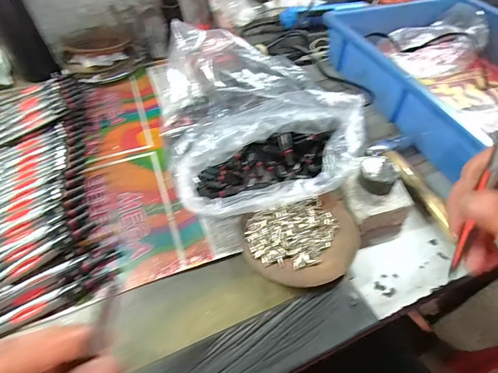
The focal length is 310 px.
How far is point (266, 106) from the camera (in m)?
0.34
